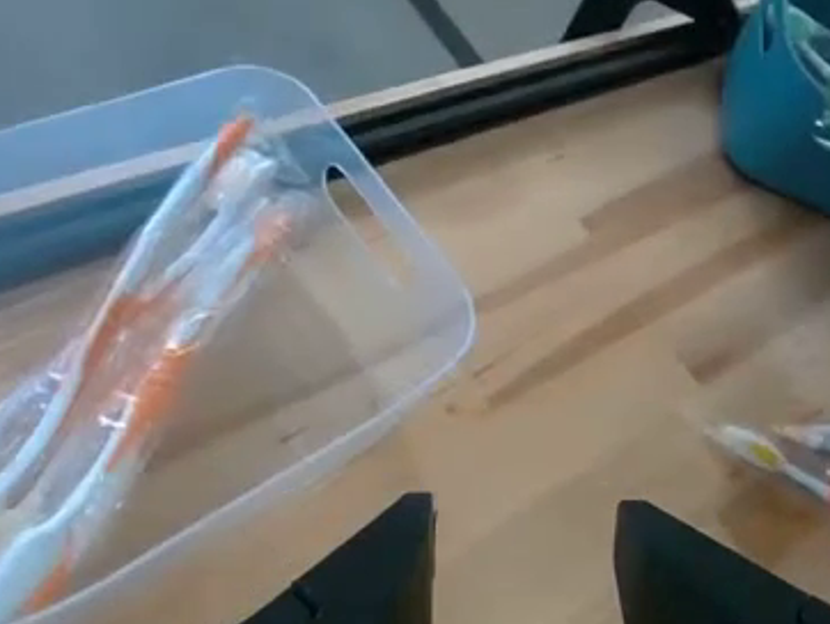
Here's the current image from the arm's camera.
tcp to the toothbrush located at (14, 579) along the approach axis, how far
8.8 cm ahead.
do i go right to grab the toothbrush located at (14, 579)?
no
